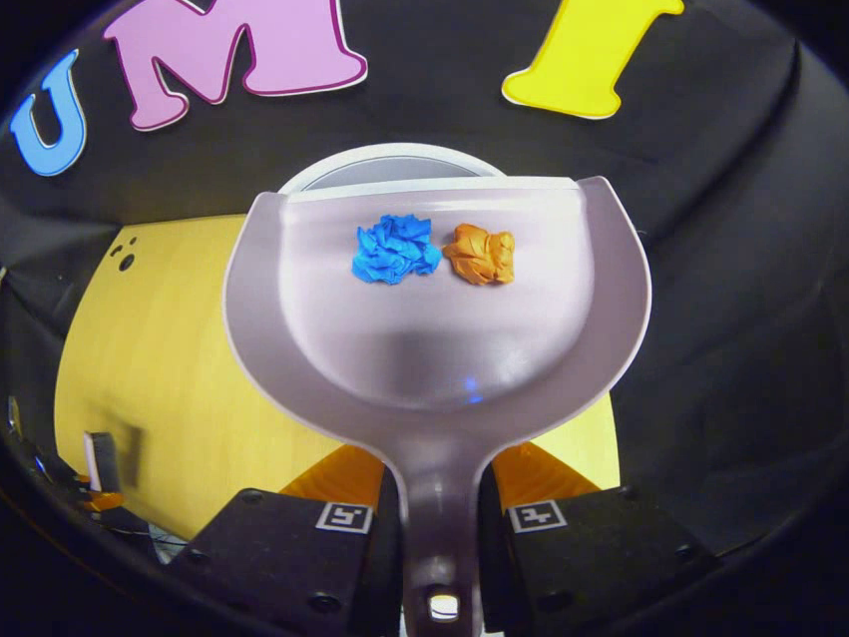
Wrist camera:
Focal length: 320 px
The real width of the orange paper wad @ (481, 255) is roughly 3.5 centimetres.
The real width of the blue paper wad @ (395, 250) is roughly 4.4 centimetres.
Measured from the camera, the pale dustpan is 15.6 centimetres away.
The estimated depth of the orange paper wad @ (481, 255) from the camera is 15.6 centimetres.
